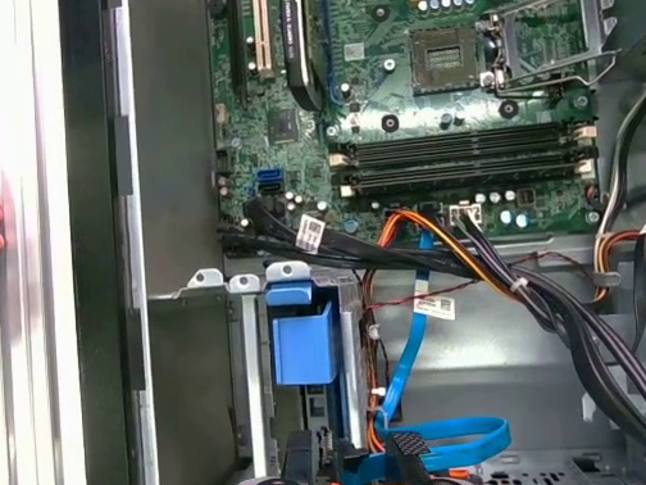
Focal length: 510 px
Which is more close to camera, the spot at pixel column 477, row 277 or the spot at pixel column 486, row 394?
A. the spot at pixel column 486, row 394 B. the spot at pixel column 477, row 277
B. the spot at pixel column 477, row 277
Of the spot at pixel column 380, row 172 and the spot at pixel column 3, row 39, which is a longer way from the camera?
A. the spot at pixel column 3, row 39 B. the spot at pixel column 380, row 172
A. the spot at pixel column 3, row 39
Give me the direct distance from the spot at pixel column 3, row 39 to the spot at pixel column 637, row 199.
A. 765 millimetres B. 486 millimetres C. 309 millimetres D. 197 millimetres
B. 486 millimetres
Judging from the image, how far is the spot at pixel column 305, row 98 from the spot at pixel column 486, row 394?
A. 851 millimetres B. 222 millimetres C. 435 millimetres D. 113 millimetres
B. 222 millimetres
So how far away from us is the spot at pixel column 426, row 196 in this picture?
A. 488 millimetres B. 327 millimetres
B. 327 millimetres
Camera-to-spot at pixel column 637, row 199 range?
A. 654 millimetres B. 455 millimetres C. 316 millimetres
C. 316 millimetres
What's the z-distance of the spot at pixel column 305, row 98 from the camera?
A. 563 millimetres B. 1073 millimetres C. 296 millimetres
C. 296 millimetres
